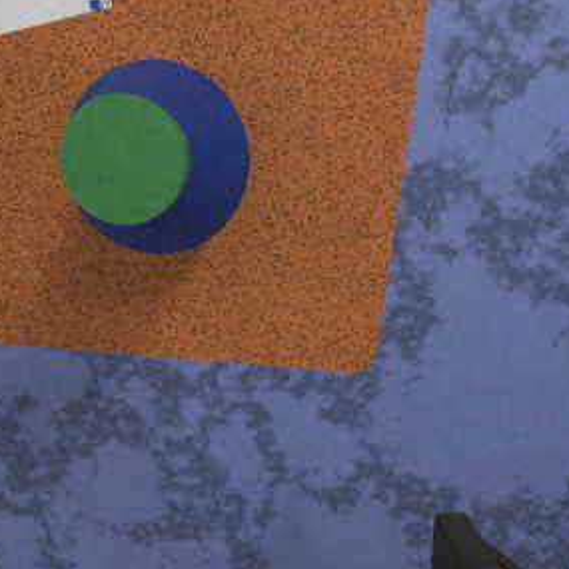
**If I want the jaws centered on the bottle located at <148, 156> vertically in the wrist view, how far up or down do I go? A rough figure will do.**
up 4 inches

**How far should the hand move laterally to line up with the surface at <468, 42>? A rough figure will do.**
right 5 inches

**Would moving the gripper 2 inches in its pointing direction leave it still before the bottle located at <148, 156>?**
no

**Along the approach axis, how far is the surface at <234, 410> ahead of the jaws? A rough figure will do.**
about 8 inches

